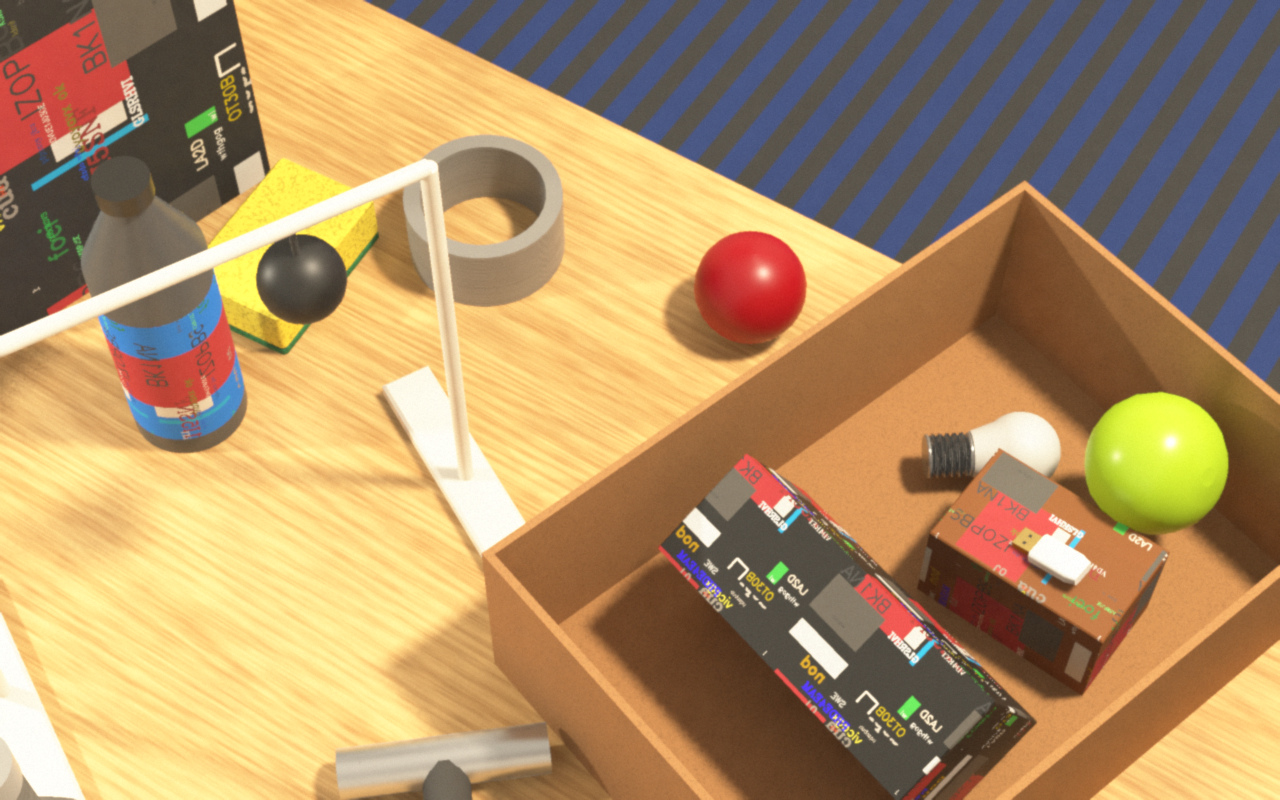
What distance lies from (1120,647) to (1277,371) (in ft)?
3.638

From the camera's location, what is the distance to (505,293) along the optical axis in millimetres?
1291

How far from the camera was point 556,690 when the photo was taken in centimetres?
109.2

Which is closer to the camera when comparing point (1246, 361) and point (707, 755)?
point (707, 755)

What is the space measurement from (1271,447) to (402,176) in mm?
489

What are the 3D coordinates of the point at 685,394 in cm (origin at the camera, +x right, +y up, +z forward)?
(2.7, 0.3, 126.4)

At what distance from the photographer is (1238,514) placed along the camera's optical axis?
1201 millimetres

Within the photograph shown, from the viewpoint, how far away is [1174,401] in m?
1.127

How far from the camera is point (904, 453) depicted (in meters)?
1.237

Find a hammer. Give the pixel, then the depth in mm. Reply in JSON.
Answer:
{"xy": [443, 762], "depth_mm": 1104}

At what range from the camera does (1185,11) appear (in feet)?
8.121

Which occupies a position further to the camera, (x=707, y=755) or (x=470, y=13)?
(x=470, y=13)

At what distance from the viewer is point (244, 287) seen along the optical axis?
49.56 inches

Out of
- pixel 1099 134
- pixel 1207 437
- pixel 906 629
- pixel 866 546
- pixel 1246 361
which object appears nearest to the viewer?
pixel 906 629

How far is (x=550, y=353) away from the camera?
128.0 centimetres

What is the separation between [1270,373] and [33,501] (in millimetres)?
1388

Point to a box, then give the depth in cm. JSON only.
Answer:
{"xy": [1027, 593], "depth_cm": 111.5}

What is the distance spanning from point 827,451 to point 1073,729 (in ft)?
0.702

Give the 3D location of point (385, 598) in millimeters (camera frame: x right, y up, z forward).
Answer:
(-141, -110, 1187)
